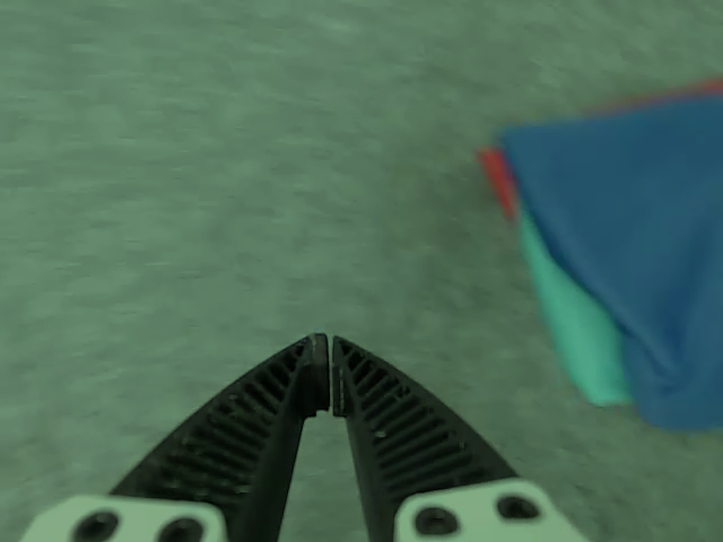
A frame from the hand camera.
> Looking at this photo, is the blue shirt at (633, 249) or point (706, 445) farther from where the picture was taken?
point (706, 445)
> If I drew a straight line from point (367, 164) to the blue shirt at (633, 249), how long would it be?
14.0 cm
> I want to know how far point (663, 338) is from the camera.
22.3 cm
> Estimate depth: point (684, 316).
22.3 cm
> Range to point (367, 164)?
29.2 cm
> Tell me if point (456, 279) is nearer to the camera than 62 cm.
yes
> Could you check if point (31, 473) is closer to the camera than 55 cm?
yes
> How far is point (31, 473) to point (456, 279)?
23.7 cm
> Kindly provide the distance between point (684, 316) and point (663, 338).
1.3 cm
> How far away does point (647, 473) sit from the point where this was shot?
27.5 cm
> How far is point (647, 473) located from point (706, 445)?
3.8 cm
